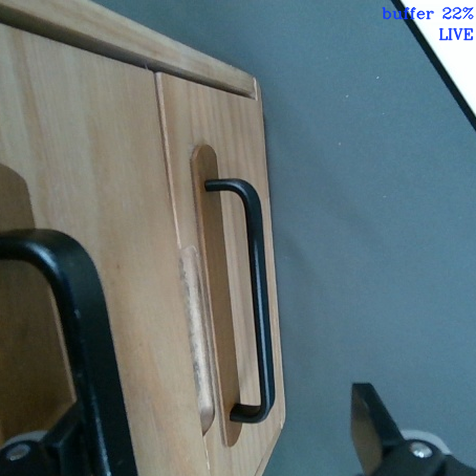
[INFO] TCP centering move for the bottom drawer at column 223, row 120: 12 millimeters to the left / 128 millimeters up.
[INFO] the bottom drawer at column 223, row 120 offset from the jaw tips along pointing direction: 146 millimeters.
